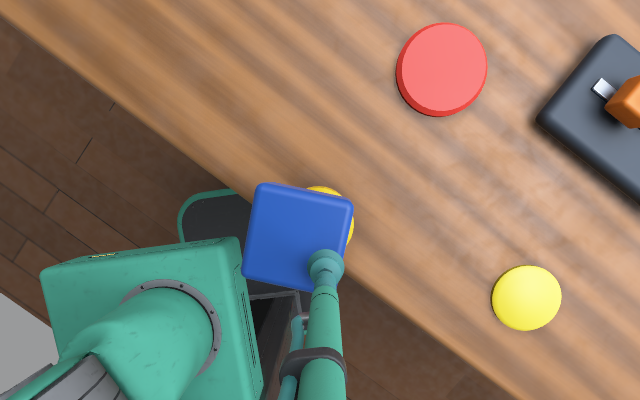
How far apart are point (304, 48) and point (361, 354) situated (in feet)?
4.12

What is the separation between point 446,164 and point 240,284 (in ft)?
1.20

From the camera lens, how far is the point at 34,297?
1.19 metres

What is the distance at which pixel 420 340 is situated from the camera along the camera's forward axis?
3.789 feet

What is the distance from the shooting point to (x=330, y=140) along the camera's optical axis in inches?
12.47

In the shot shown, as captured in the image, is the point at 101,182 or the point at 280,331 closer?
the point at 280,331

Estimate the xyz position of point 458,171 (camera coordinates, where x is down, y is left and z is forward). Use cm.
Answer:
(-3.5, -17.1, 31.6)

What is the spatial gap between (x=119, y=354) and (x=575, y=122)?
575 millimetres

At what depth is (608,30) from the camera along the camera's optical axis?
297 mm

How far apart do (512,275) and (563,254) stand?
72 mm

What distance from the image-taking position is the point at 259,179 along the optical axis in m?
0.32

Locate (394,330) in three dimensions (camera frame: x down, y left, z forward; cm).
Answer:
(58.9, -33.6, 115.4)

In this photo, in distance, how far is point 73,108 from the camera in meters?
1.10

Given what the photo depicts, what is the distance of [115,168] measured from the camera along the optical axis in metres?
1.12

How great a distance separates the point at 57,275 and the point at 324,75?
505 millimetres

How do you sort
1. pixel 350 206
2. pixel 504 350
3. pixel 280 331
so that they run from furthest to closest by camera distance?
pixel 280 331 → pixel 504 350 → pixel 350 206

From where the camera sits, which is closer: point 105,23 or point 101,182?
point 105,23

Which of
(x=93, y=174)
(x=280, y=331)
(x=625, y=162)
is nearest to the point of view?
(x=625, y=162)

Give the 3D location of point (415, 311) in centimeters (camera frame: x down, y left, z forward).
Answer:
(14.6, -12.5, 33.4)

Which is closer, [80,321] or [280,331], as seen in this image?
[80,321]

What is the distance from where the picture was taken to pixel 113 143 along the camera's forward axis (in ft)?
3.64

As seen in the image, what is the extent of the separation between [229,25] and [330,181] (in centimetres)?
22.3

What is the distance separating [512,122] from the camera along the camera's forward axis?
0.31 m
